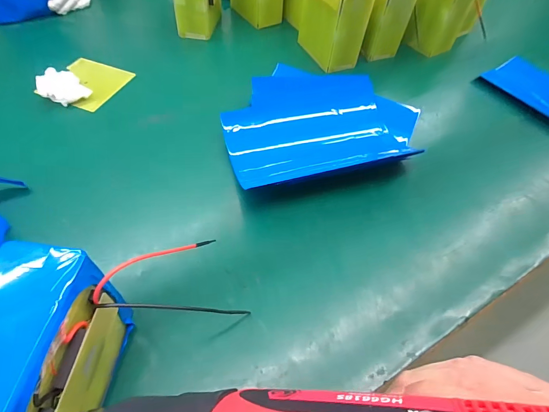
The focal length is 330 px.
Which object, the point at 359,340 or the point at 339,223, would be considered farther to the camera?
the point at 339,223

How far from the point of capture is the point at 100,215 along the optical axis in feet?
1.578

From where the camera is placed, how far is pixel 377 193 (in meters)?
0.509

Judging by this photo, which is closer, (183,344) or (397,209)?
(183,344)

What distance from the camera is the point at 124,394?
33.0 centimetres

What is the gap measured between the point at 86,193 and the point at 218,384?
1.170 feet

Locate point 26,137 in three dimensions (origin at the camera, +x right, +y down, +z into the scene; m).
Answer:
(-0.409, -0.112, 0.523)

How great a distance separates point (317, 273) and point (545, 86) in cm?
65.2

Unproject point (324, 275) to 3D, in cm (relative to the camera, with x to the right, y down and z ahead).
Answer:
(6.6, 9.2, 43.7)

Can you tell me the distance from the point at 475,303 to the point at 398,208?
158mm

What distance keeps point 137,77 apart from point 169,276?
448mm

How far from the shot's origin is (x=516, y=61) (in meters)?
0.739

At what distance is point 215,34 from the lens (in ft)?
2.600

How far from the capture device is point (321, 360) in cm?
36.4

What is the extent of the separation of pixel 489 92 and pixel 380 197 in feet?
1.310

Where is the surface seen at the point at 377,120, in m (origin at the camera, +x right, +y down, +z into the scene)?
(0.181, -0.150, 0.592)

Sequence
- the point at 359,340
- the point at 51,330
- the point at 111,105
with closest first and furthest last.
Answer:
the point at 51,330
the point at 359,340
the point at 111,105

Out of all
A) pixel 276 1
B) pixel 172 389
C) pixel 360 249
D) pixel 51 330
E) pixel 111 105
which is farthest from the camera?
pixel 276 1

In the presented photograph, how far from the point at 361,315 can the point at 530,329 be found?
4.793ft

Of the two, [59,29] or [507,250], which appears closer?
[507,250]

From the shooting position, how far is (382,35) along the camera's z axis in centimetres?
70.3

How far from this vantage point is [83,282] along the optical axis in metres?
0.265

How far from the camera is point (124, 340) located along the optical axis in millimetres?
352
